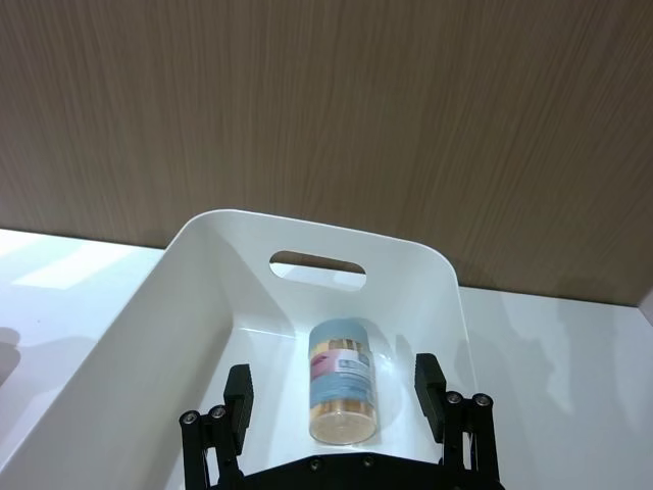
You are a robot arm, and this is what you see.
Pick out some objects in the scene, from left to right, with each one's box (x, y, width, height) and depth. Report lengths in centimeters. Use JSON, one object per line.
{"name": "white plastic bin", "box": [0, 210, 476, 280], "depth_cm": 34.0}
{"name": "clear plastic jar", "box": [309, 320, 67, 124], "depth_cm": 28.1}

